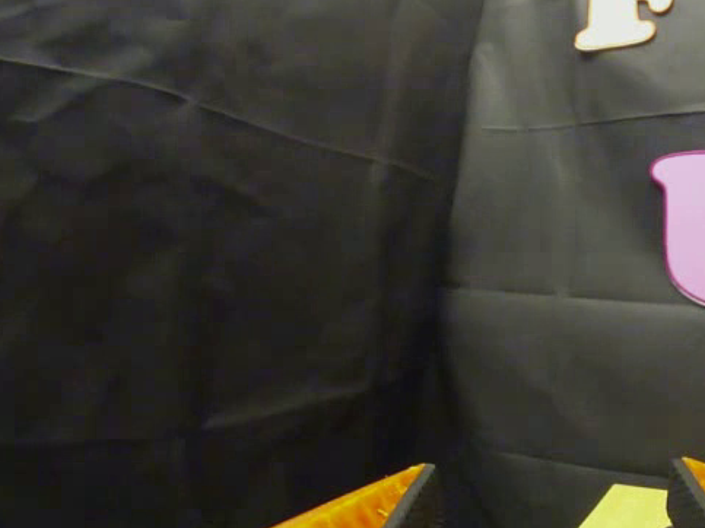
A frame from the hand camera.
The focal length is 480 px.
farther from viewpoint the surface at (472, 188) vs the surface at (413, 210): The surface at (472, 188)
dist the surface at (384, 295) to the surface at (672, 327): 18.2 inches
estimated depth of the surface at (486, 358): 33.2 inches
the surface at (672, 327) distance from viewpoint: 22.8 inches
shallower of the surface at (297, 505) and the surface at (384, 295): The surface at (297, 505)
